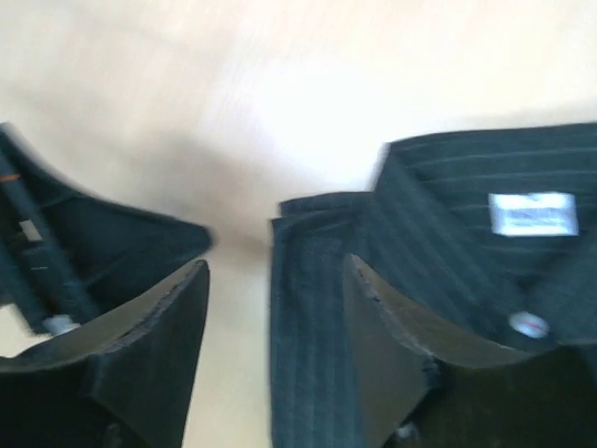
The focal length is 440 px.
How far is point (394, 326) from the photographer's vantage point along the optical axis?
87 millimetres

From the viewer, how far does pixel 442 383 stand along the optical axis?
0.05 metres

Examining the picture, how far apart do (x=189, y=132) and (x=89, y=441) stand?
0.29 meters

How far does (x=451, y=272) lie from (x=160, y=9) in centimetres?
28.9

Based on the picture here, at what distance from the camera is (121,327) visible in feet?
0.29

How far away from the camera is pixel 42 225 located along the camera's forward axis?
0.573ft

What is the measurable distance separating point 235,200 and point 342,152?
83 mm

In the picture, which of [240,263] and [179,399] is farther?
[240,263]

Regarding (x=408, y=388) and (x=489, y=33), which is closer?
(x=408, y=388)

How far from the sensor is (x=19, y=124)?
15.06 inches

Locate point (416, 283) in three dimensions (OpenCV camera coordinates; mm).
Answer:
(63, 32, 237)

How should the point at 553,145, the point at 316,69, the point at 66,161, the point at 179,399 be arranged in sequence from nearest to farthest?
1. the point at 179,399
2. the point at 553,145
3. the point at 316,69
4. the point at 66,161

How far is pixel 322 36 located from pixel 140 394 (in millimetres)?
270

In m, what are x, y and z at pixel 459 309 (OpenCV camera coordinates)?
(0.085, 0.045, 0.234)

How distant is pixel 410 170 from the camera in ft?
0.76

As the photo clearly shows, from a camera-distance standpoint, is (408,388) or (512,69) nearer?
(408,388)

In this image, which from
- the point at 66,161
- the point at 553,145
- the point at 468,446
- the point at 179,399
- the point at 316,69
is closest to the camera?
the point at 468,446

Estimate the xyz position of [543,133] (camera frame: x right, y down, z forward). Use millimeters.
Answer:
(121, -45, 215)

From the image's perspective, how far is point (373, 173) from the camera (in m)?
0.28

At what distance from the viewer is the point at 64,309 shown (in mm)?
186

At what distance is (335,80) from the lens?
29.0 centimetres

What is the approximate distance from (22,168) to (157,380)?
0.13m

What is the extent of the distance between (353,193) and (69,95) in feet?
0.87
